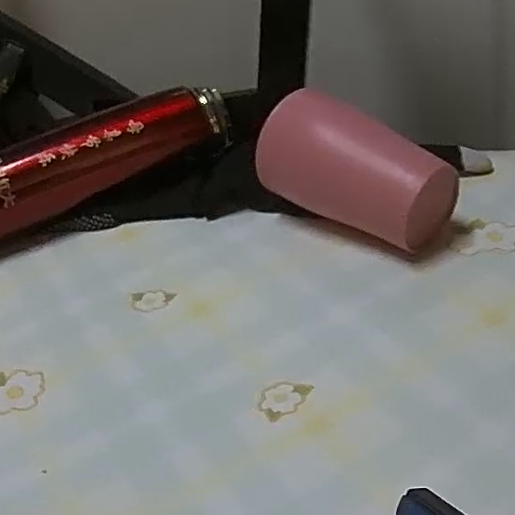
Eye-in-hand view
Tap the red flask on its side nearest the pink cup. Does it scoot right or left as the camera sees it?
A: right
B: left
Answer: B
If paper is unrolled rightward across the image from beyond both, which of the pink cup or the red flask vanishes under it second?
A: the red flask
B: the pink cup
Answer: B
